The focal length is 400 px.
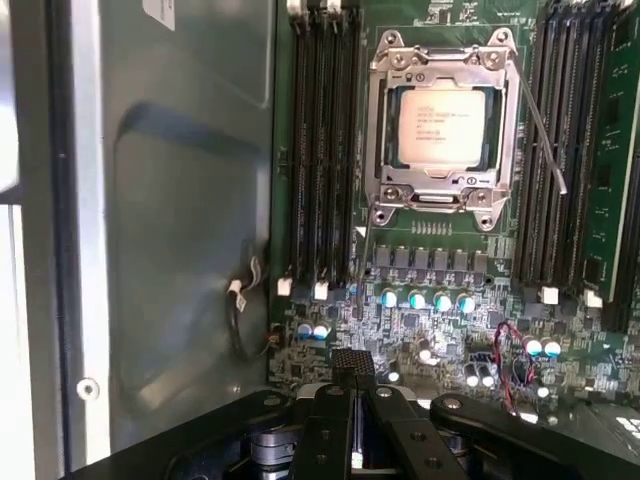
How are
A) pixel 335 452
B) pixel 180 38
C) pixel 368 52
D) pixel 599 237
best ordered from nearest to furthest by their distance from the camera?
1. pixel 335 452
2. pixel 180 38
3. pixel 599 237
4. pixel 368 52

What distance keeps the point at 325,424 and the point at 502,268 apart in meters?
0.154

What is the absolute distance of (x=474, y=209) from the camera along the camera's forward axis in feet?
0.673

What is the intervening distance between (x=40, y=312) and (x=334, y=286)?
14.3 centimetres

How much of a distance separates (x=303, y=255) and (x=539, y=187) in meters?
0.129

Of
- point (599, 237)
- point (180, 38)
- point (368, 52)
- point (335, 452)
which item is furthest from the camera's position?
point (368, 52)

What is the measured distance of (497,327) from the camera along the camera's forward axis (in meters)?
0.213

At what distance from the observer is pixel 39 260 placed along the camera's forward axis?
0.082m

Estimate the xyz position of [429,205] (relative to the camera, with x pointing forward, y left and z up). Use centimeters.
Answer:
(20.8, -5.7, 2.1)

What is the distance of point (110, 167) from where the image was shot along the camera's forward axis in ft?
0.318

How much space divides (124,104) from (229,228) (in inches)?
3.44

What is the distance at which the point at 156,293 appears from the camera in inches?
4.98

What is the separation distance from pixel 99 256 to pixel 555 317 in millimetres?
212

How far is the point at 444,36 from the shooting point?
0.202m

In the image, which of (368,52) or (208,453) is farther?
(368,52)

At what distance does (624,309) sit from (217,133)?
0.211 meters

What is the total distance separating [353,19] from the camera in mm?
197

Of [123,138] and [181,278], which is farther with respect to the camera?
[181,278]

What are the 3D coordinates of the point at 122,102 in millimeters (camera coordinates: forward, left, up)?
(99, 50, 36)

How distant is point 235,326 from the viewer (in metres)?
0.173

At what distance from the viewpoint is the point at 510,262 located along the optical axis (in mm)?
209

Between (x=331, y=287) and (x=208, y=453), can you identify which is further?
(x=331, y=287)

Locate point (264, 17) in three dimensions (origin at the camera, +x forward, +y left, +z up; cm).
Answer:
(20.1, 2.9, 11.7)
